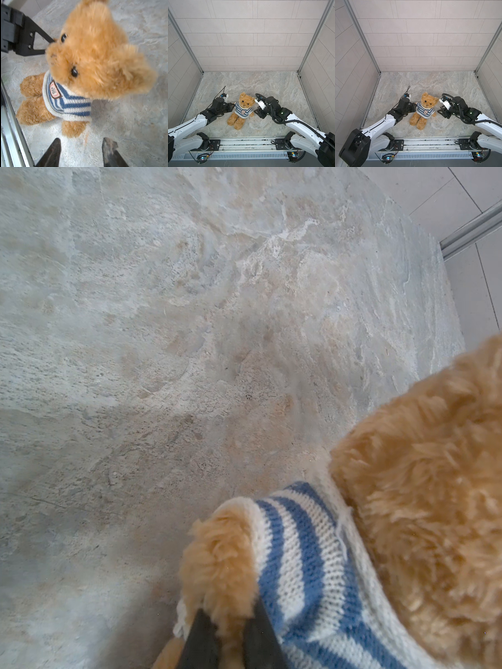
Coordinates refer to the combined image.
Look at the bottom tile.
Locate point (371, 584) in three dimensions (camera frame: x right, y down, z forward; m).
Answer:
(0.040, 0.052, 0.094)

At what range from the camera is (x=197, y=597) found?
0.240 feet

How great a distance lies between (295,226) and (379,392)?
8.26 inches

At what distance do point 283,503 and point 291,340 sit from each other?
0.208 m

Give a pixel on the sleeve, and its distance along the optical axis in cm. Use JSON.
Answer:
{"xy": [303, 566], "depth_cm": 9.3}

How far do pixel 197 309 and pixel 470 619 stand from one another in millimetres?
220

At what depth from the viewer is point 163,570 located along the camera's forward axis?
6.33 inches

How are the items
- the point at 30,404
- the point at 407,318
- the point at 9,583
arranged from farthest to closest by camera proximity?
the point at 407,318, the point at 30,404, the point at 9,583

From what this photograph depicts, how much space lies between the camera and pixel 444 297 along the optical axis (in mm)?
614

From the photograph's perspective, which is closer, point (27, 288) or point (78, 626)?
point (78, 626)

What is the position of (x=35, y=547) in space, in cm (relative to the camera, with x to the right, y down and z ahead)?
(-10.6, 6.0, 12.7)

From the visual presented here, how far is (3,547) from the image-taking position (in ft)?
0.393

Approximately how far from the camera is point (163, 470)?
175mm

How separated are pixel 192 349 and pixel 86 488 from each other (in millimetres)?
116

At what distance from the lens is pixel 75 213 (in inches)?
7.12

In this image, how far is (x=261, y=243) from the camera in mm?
291

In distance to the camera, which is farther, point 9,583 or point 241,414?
point 241,414

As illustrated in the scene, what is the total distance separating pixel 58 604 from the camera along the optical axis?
127 millimetres
